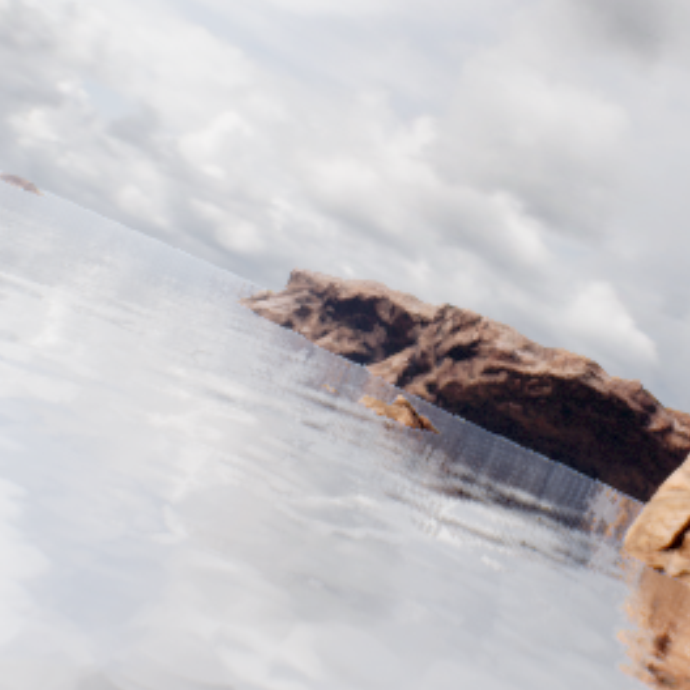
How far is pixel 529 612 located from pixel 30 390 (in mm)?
21889

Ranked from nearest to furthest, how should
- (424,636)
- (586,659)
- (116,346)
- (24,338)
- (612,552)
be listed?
(424,636), (586,659), (24,338), (116,346), (612,552)

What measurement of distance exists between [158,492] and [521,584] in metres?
17.8

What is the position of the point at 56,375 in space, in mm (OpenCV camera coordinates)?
(-12768, 1012, 40943)

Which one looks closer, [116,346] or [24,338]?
[24,338]

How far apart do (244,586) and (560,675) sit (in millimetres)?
11412

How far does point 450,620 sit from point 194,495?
987 centimetres

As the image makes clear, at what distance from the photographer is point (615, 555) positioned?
59.5 metres

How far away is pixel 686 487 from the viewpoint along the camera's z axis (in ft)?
223

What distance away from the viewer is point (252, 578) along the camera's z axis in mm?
25894

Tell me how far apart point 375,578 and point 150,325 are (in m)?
48.2

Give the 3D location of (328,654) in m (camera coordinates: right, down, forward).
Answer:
(-0.20, 7.59, 22.83)

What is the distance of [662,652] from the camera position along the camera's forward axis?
37.9m

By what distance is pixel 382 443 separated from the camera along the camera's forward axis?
6495 centimetres

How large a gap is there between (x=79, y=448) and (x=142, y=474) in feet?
7.59

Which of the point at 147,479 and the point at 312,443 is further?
the point at 312,443

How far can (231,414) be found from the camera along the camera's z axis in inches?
1969

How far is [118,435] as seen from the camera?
35.3 metres

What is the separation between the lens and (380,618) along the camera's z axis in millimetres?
27105

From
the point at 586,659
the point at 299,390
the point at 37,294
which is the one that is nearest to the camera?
the point at 586,659

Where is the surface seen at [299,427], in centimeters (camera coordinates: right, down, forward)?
(-248, 486, 5554)

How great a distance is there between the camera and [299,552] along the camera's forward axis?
99.0 ft

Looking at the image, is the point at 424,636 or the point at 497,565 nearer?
the point at 424,636
